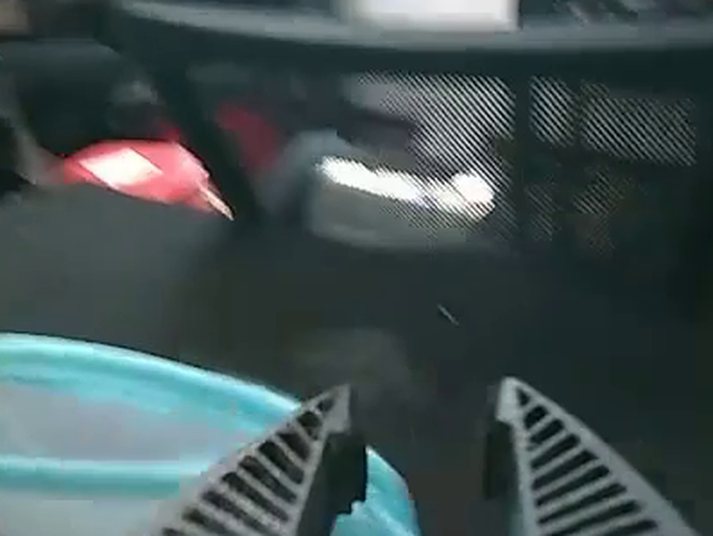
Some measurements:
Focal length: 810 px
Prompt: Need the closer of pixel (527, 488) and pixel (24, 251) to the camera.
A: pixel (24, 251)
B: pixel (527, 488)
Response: B

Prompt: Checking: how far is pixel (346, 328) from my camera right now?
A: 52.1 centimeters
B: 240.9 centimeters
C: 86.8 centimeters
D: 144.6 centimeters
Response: A

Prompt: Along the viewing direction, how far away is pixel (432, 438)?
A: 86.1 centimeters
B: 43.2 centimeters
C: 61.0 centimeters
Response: B

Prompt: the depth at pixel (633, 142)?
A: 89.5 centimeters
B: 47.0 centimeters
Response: B

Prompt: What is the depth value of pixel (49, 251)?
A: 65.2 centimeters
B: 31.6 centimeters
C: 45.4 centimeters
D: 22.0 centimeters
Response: A

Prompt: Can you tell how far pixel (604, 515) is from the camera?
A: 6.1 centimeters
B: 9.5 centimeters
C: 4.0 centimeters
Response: B

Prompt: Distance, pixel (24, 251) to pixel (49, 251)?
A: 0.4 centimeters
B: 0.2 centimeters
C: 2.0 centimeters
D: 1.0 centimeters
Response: C

